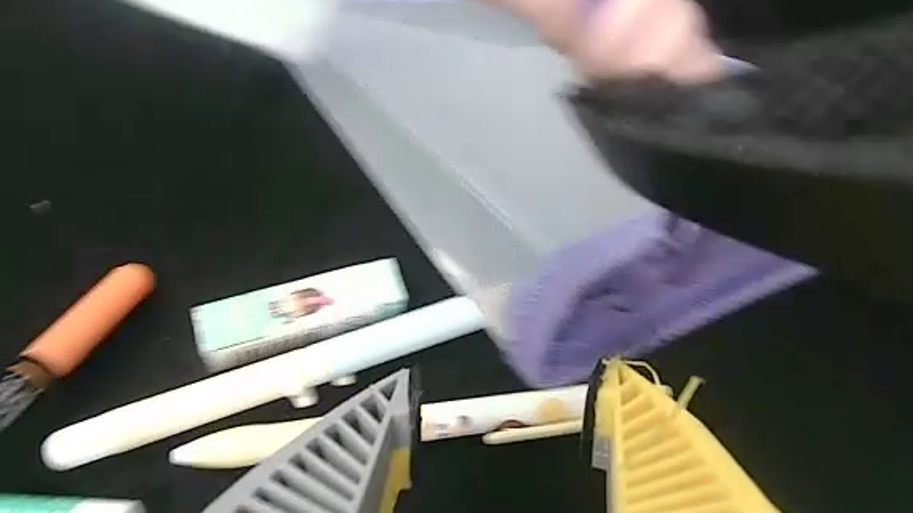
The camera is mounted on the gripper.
Hey, how wide's the white stick seen at x=256, y=381? Tell me briefly.
Roughly 0.5 inches.
Depth to the white stick seen at x=256, y=381, please. Answer in a sentence.
It's roughly 8.3 inches from the lens.
From where this photo was taken, how far away is the small box seen at x=301, y=307? Answer in a sentence.
That's 8.9 inches.
how far between the small box seen at x=301, y=307 and the white stick seen at x=256, y=381
Answer in a sentence.
I'd say 1.1 inches.
